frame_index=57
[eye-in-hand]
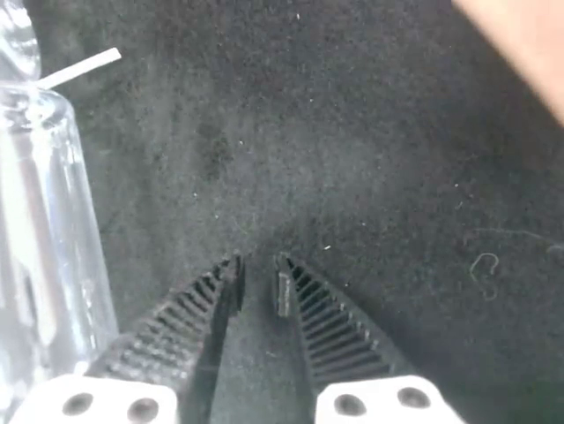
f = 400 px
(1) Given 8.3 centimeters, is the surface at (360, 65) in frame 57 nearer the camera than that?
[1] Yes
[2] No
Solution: [2] No
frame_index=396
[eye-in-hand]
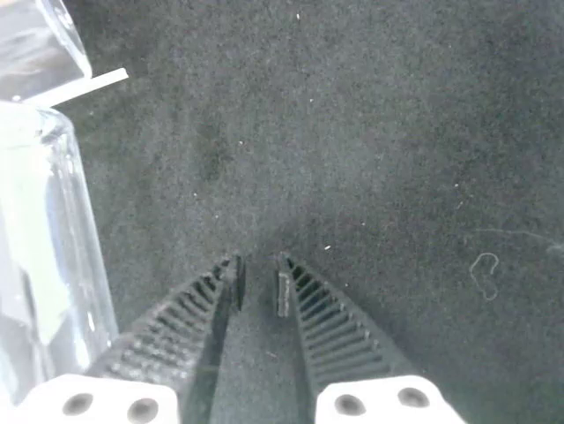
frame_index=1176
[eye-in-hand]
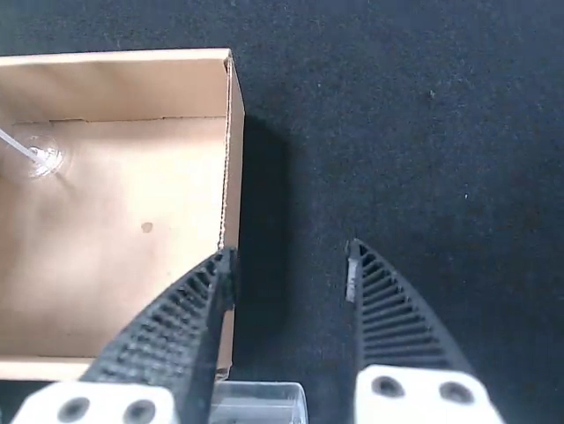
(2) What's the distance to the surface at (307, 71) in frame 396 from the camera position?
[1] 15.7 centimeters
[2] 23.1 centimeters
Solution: [1] 15.7 centimeters
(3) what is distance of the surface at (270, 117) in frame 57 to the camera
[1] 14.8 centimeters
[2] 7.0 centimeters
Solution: [1] 14.8 centimeters
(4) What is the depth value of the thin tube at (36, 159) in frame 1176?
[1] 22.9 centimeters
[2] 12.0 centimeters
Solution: [1] 22.9 centimeters
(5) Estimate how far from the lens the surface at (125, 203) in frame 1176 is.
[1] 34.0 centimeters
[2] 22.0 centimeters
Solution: [2] 22.0 centimeters
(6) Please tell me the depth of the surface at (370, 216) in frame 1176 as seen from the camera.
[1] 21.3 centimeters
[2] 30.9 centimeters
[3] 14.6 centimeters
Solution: [1] 21.3 centimeters
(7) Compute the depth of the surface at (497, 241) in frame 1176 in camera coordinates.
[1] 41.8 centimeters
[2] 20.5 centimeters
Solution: [2] 20.5 centimeters
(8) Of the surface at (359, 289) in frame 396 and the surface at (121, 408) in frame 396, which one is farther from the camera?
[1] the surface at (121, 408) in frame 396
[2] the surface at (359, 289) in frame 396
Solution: [2] the surface at (359, 289) in frame 396
